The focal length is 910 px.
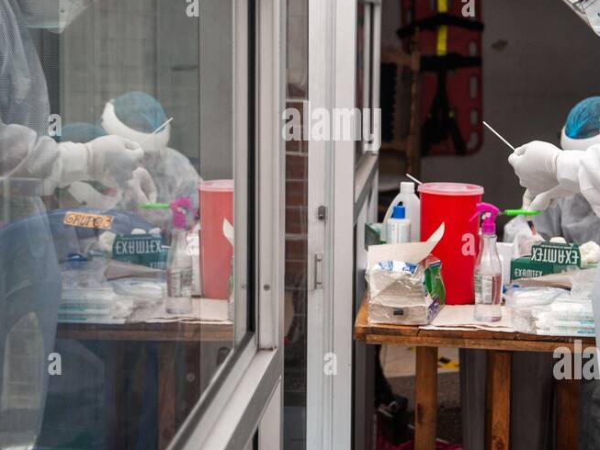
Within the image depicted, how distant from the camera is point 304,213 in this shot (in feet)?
8.56

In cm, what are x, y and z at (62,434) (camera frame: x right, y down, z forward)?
(-23, 21, 92)

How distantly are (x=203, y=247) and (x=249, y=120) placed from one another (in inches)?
8.0

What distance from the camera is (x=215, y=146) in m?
1.30

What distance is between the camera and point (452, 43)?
6.22 m

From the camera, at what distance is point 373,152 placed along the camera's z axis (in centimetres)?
392

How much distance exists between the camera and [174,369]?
111 cm

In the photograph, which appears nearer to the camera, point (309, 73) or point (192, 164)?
point (192, 164)

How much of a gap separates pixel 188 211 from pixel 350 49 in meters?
1.34

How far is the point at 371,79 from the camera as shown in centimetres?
384

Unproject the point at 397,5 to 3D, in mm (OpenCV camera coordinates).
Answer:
(675, -1520, 6251)

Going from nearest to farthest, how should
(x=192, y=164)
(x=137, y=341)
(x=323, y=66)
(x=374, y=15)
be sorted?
(x=137, y=341)
(x=192, y=164)
(x=323, y=66)
(x=374, y=15)

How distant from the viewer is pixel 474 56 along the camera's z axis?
625cm

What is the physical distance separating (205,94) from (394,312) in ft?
4.31

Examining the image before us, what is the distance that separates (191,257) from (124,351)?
312 mm

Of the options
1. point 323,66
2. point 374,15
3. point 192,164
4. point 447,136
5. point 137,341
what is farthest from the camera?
point 447,136

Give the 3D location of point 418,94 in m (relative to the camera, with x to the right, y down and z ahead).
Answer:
(0.82, -0.91, 6.29)

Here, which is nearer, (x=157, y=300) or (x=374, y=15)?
(x=157, y=300)

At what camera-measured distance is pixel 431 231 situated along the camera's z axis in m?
2.67

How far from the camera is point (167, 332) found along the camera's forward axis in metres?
1.11

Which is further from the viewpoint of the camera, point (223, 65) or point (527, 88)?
point (527, 88)

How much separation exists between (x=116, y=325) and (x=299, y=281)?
165 centimetres

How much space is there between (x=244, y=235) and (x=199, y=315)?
18 cm
